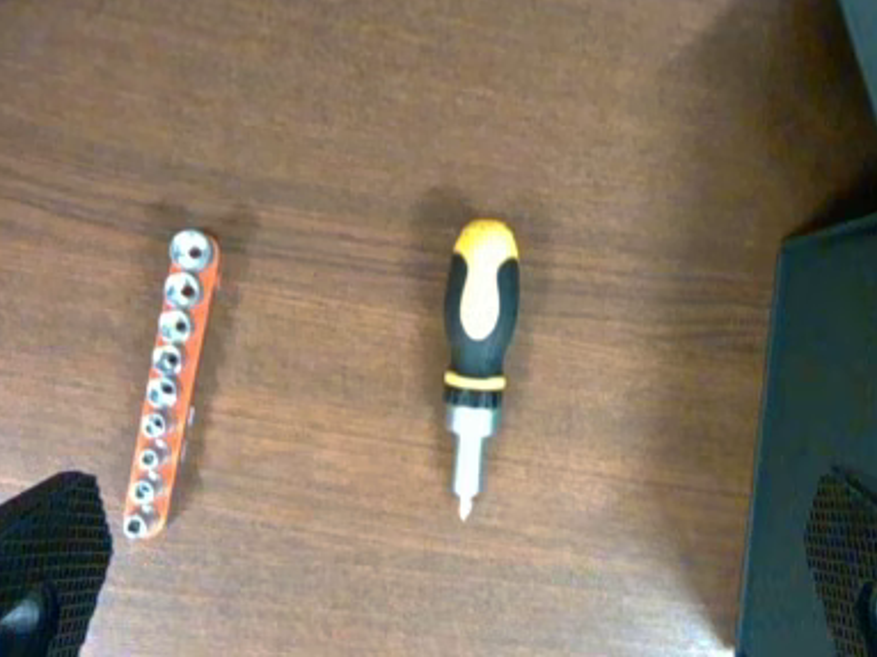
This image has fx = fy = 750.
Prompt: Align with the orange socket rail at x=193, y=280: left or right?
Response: left

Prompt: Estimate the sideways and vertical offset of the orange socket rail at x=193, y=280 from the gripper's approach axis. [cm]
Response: 10.6 to the left / 6.9 down

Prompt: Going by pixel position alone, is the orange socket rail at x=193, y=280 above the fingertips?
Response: yes

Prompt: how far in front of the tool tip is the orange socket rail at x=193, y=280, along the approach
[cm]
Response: 18.6

